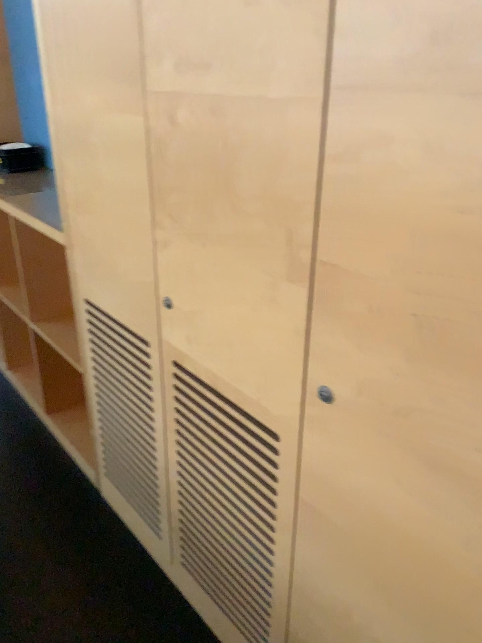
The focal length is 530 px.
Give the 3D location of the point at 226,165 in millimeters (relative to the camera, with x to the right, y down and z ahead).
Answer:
(-27, -281, 1010)

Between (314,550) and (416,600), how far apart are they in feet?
0.82

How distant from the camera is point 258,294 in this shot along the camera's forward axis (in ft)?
3.38

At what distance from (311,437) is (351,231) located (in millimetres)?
412

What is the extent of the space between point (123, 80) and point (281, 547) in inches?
45.3

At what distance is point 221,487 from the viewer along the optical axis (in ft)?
4.59

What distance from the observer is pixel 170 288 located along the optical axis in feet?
4.27

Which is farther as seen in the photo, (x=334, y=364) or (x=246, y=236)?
(x=246, y=236)

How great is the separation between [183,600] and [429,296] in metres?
1.44

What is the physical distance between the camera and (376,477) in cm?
91

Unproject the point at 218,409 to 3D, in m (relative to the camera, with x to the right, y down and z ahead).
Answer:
(-0.05, 0.23, 1.31)

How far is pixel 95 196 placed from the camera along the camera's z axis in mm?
1540

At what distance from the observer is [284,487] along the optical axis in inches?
46.2

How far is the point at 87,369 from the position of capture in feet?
6.43

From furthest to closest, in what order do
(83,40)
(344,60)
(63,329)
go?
(63,329) > (83,40) > (344,60)

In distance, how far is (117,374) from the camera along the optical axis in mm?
1764

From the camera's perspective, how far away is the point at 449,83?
2.11ft

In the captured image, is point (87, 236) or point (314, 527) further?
point (87, 236)

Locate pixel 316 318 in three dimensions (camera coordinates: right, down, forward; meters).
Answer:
(0.13, 0.01, 0.93)

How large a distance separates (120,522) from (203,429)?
2.82 ft

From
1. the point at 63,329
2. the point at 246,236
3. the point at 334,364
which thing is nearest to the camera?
the point at 334,364

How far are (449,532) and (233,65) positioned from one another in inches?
33.4

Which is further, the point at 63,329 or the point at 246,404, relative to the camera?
the point at 63,329
